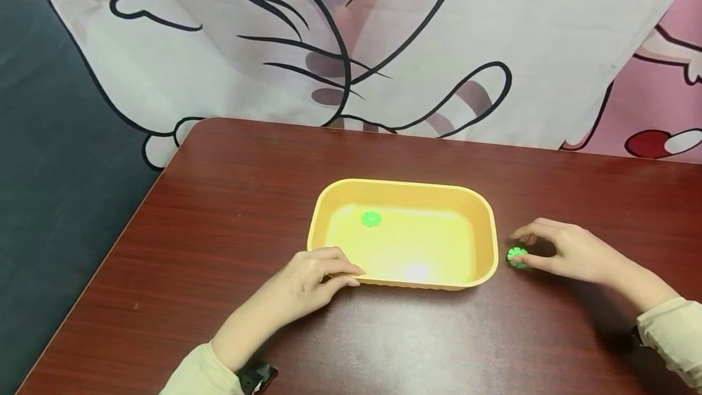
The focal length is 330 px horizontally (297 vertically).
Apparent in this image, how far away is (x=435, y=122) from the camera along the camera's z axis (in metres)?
0.591

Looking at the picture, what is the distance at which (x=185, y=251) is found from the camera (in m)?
0.496

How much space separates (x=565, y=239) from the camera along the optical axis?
39.3cm

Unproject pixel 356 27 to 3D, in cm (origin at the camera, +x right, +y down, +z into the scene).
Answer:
(0.8, -26.5, 47.1)

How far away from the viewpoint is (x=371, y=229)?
0.506 metres

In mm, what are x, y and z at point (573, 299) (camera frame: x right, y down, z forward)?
(309, 157, 430)

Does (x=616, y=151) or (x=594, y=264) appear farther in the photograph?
(x=616, y=151)

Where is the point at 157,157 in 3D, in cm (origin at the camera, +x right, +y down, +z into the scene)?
(-32.8, -7.6, 58.9)

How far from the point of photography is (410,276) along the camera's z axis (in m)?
0.448

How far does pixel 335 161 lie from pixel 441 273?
288 mm

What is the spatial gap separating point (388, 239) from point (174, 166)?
15.95 inches

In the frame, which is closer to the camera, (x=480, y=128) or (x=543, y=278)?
(x=543, y=278)

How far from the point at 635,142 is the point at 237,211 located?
69.5 centimetres

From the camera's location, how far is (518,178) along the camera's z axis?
557mm

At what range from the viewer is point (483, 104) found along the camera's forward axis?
535 mm

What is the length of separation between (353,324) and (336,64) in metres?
0.429

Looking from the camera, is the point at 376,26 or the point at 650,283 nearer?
the point at 650,283

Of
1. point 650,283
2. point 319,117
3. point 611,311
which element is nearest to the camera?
point 650,283

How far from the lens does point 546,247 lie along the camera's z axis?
451 millimetres

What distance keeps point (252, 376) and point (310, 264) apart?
0.138m

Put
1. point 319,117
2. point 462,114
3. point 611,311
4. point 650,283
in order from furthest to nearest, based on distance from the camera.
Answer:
point 319,117 > point 462,114 > point 611,311 > point 650,283

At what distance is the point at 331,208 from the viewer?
47.0 centimetres

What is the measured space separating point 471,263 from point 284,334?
27.2 centimetres
